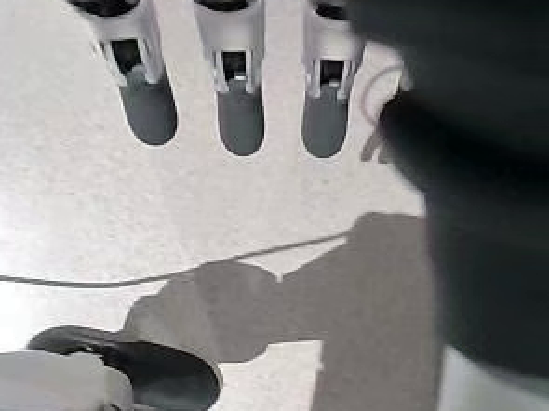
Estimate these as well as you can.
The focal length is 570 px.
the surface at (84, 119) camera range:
641 millimeters
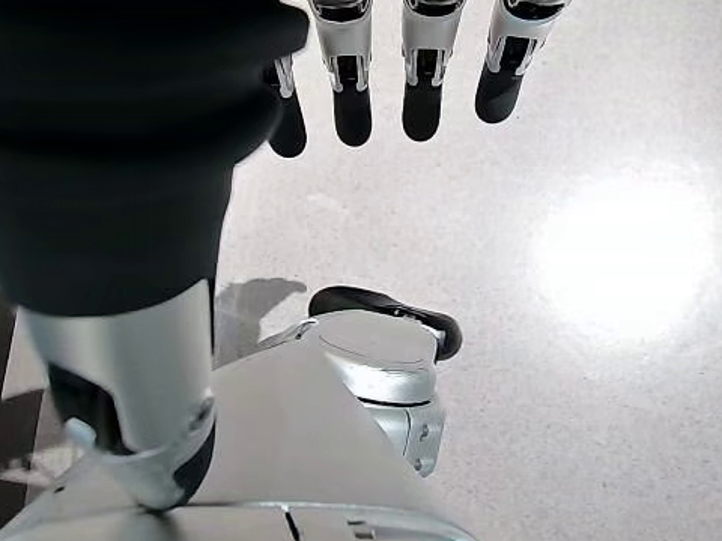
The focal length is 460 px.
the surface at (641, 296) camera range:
572 millimeters
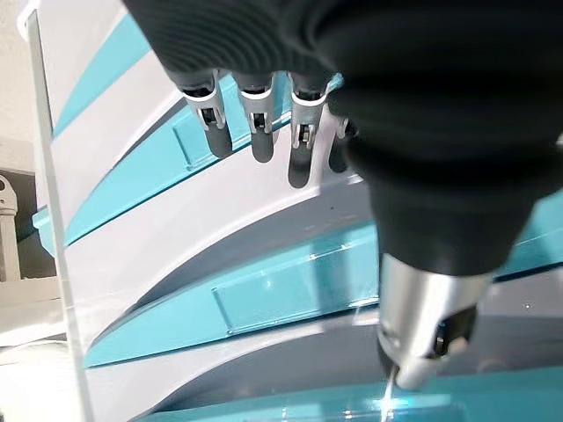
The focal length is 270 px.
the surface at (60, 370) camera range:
882 millimeters
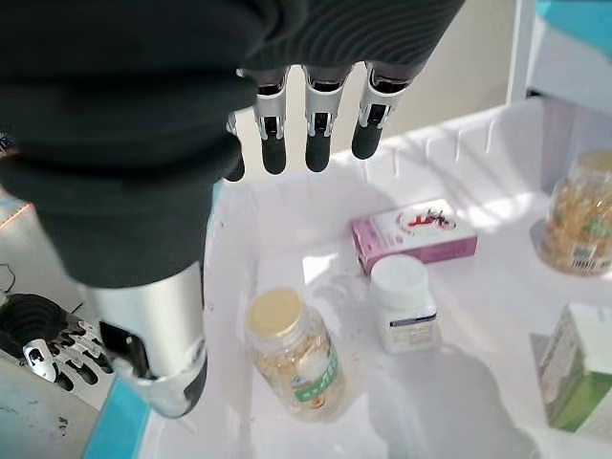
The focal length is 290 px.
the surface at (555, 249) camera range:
249 millimeters
